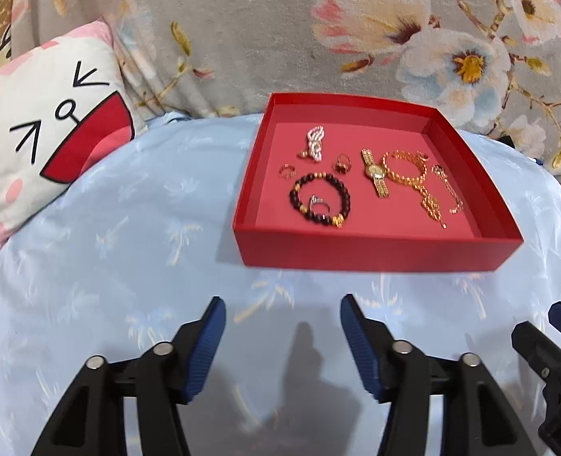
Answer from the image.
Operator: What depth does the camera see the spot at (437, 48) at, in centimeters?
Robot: Close to 24.8cm.
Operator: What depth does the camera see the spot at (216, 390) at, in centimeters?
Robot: I'd say 12.0cm.
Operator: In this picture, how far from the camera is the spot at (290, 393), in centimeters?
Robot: Roughly 12.0cm from the viewpoint.
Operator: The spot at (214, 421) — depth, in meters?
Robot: 0.106m.
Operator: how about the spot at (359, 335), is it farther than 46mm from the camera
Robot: yes
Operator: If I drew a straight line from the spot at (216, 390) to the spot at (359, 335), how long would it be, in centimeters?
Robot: Just about 9.4cm.
